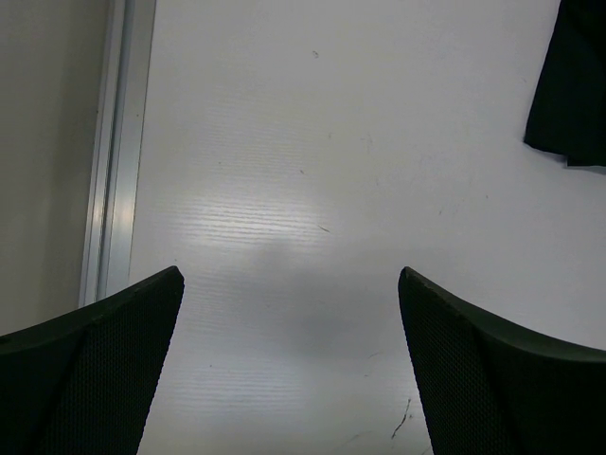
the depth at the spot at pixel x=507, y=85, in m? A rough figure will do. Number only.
0.37
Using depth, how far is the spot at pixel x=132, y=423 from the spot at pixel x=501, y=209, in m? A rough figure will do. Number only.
0.36
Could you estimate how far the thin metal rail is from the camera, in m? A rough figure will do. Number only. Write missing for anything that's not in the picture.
0.34
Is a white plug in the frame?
no
